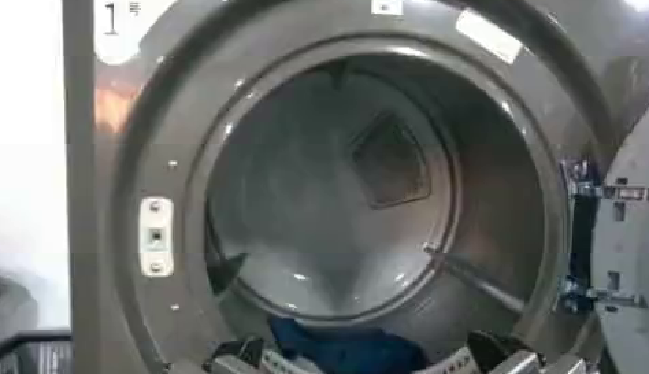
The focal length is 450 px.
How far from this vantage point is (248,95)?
0.04m

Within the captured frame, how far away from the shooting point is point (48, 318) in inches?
3.23

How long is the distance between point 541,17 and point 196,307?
1.41 inches

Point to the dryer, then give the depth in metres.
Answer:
(175, 152), 0.035 metres

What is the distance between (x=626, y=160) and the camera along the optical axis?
0.03 m

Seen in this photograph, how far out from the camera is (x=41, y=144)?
0.08 meters

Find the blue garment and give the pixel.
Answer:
(345, 350)

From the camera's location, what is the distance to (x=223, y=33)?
0.116 feet

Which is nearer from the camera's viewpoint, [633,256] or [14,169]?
[633,256]

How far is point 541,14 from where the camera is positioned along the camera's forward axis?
0.04 m

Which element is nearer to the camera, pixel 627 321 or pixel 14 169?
pixel 627 321

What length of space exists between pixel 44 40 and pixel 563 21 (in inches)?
3.19

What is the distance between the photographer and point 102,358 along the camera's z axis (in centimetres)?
3.5

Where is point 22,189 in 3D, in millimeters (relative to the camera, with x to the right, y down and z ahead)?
(-53, 1, 80)

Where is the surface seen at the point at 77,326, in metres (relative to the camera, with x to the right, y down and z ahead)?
(-0.019, 0.011, 0.034)

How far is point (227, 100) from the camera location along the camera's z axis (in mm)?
36

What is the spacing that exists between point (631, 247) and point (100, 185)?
4.0 centimetres
